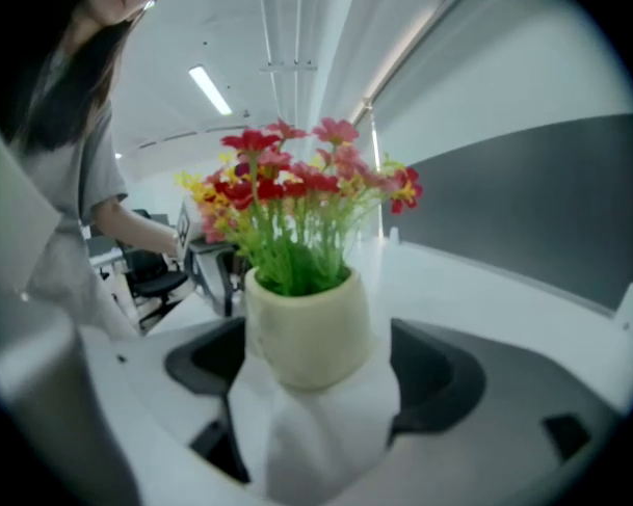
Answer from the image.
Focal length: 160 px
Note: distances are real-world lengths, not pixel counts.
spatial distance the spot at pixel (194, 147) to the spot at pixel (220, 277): 515.0 centimeters
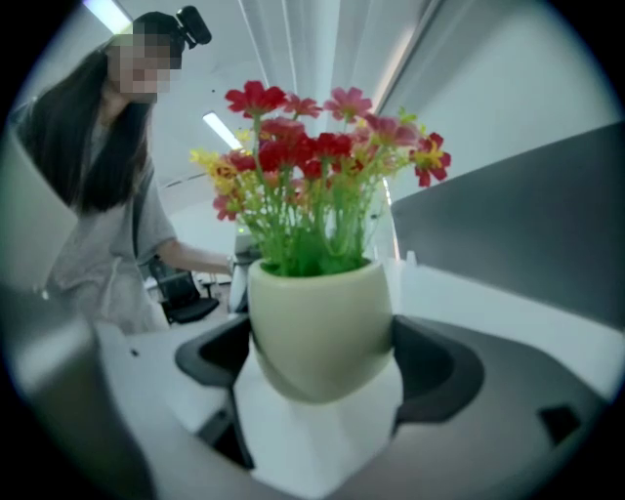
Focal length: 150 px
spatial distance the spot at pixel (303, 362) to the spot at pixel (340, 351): 2.2 centimeters
